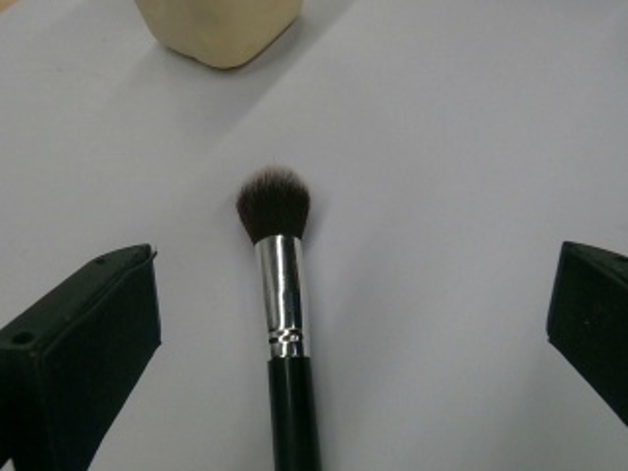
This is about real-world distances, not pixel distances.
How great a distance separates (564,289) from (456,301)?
8.8 cm

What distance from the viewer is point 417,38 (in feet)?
0.853

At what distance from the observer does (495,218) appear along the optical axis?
0.194 m

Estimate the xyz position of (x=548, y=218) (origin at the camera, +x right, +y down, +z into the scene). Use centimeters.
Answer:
(10.5, -0.7, 19.2)

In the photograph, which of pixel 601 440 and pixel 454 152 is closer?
pixel 601 440

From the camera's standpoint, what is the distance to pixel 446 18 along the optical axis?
0.872 ft

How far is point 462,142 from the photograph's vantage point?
0.713 feet

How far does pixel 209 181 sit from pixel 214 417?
115mm

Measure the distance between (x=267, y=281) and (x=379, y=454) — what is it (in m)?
0.077

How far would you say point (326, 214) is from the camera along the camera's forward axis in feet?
0.672

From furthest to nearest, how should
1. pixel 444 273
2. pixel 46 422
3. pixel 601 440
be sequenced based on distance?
1. pixel 444 273
2. pixel 601 440
3. pixel 46 422

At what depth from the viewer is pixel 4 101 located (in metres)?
0.272

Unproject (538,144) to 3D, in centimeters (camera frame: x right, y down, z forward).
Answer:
(11.1, -4.5, 21.2)

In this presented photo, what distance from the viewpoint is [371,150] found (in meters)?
0.221

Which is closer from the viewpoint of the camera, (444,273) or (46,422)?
(46,422)

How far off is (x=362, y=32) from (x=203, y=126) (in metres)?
0.117

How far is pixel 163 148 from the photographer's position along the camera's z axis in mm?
236
